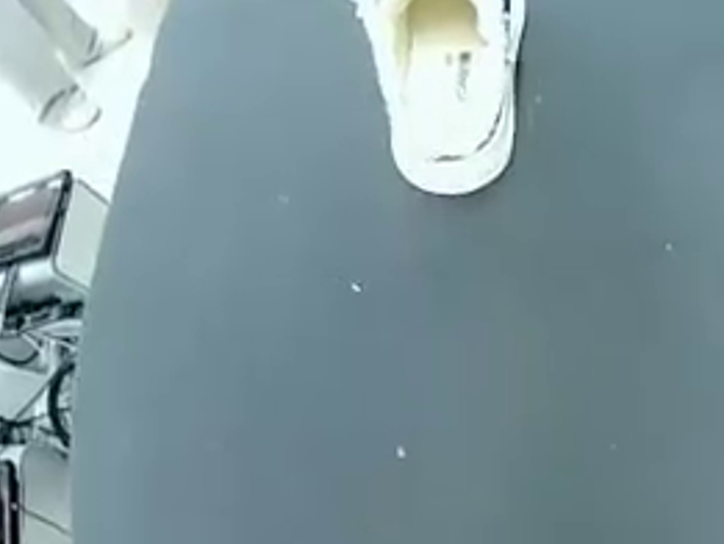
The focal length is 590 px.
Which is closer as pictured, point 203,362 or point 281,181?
point 203,362

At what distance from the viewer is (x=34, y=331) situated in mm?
1182

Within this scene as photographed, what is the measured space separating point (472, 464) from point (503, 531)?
0.133ft

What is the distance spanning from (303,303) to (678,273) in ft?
0.759

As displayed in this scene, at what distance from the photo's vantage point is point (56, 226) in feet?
3.545

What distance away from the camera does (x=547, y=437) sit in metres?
0.296

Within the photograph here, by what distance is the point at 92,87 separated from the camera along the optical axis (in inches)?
69.38

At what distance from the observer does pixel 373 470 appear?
1.035ft

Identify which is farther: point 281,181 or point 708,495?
point 281,181

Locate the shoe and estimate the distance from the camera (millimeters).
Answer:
(442,54), 393 millimeters

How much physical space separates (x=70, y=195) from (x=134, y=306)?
867 millimetres

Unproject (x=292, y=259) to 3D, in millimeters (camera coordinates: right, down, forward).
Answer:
(-46, -9, 383)

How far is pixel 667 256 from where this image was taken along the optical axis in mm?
318

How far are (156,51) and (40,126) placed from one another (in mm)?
1606

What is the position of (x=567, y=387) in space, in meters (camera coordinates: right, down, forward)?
(0.113, 0.063, 0.304)

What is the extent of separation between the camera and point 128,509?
0.351 metres

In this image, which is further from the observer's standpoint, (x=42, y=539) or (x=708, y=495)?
(x=42, y=539)

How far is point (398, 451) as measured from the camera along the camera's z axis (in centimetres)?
31.6
